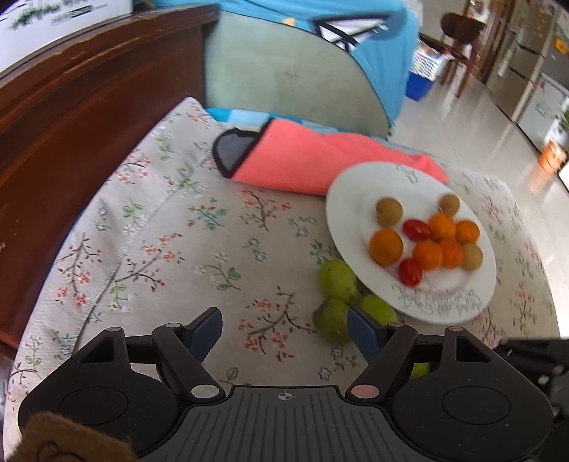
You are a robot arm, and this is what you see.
Along the camera's viewing axis, the spot at pixel (240, 138) is 317 millimetres out.
Along the camera's viewing axis, the spot at pixel (84, 246) is 183 millimetres out.
The spot at pixel (471, 229) and the spot at pixel (472, 211) are 96 millimetres apart.
The camera's distance to the spot at pixel (472, 211) comes out to 317 millimetres.
The camera sees the spot at pixel (383, 127) at a depth of 404 millimetres.
From the camera's viewpoint, the farther of the spot at pixel (343, 142) and the spot at pixel (167, 245) is the spot at pixel (343, 142).
Seen from the camera, the spot at pixel (471, 229) lies at a depth of 247 millimetres.
distance from the spot at pixel (383, 127) to the spot at pixel (240, 138) is roughly 238 millimetres
